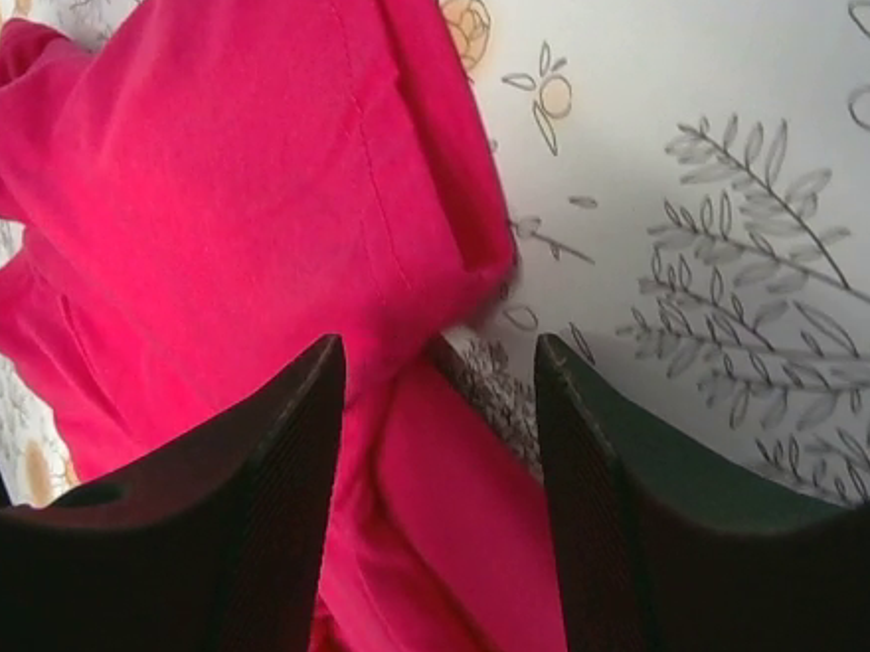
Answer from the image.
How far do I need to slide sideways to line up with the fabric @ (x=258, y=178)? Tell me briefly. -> For the fabric @ (x=258, y=178): 4.6 cm to the left.
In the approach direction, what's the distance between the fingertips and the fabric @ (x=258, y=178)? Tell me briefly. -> 5.8 cm ahead.
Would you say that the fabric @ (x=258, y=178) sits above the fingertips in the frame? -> Yes.
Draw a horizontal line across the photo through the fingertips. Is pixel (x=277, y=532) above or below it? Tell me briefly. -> In the photo, pixel (x=277, y=532) is below the fingertips.
